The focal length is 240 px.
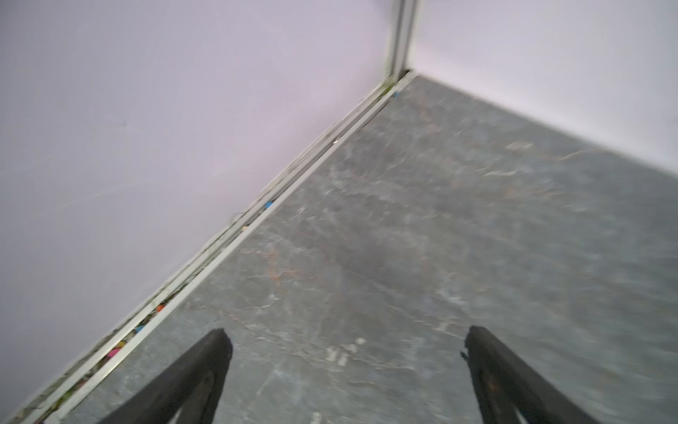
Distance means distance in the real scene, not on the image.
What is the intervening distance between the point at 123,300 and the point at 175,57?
22.8 centimetres

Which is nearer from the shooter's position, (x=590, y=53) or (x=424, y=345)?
(x=424, y=345)

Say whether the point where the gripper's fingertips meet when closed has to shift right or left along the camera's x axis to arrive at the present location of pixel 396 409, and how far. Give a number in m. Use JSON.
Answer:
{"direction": "right", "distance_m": 0.046}

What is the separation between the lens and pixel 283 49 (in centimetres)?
26.2

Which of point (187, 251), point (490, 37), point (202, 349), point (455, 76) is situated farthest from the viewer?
point (455, 76)

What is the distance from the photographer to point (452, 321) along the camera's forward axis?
236 mm

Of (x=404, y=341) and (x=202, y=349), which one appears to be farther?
(x=404, y=341)

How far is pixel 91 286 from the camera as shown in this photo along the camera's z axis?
21.3 centimetres

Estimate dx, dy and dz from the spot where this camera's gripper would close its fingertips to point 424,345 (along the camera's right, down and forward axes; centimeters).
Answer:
(7.7, 6.9, 13.1)

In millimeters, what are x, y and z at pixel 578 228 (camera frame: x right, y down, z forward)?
(284, 23, 286)

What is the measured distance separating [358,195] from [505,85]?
31.9cm

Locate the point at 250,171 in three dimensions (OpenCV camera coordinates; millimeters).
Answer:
(-119, -44, 305)

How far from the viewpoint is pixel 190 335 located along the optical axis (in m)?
0.233

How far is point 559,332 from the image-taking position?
229 millimetres

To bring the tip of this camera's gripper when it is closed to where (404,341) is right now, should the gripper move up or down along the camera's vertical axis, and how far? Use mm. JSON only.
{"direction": "down", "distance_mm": 67}

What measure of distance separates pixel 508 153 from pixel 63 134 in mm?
473

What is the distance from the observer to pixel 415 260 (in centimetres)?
26.9

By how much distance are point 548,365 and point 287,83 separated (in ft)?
1.243

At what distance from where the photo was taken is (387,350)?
223 millimetres

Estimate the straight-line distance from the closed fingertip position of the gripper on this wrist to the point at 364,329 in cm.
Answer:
15.3

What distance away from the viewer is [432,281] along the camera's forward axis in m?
0.256

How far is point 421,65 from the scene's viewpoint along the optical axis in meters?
0.467

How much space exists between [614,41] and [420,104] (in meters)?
0.241

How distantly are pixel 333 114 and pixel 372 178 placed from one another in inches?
5.05

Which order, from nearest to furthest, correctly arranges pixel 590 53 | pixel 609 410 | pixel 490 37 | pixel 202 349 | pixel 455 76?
pixel 202 349 → pixel 609 410 → pixel 590 53 → pixel 490 37 → pixel 455 76

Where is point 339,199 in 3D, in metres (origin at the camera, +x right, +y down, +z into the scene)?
(-0.004, -0.012, 0.313)

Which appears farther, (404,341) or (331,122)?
(331,122)
